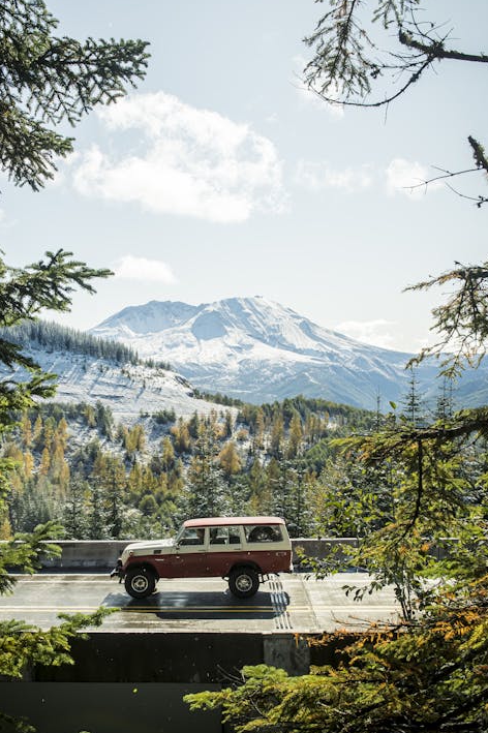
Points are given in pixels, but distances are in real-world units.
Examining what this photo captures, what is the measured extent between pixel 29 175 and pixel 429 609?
574 cm

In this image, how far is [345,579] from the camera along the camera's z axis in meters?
17.5

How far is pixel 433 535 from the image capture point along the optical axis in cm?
529

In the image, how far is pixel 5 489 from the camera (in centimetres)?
548

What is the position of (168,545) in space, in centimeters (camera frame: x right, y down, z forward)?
(-220, 519, 1509)

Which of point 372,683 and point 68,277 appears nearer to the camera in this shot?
point 372,683

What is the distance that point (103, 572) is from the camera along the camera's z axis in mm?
18305

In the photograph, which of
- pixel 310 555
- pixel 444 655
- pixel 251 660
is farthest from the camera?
pixel 310 555

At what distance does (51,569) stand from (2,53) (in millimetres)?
17520

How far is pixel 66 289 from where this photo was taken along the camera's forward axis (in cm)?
513

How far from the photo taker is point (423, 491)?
185 inches

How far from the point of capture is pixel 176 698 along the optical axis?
394 inches

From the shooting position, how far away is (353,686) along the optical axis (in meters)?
4.18

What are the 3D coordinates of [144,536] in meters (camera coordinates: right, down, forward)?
(-7.13, 12.18, 37.30)

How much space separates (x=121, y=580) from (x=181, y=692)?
581 cm

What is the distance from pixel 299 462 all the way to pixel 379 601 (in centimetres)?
2447

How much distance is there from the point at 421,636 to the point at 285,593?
41.4 ft

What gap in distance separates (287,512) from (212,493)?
5.62 metres

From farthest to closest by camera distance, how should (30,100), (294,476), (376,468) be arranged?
1. (294,476)
2. (30,100)
3. (376,468)

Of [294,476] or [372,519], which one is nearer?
[372,519]

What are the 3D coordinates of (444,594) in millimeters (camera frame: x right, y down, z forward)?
(1556, 1789, 4150)

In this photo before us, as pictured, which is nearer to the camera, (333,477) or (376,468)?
(376,468)

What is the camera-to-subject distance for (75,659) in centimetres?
1011
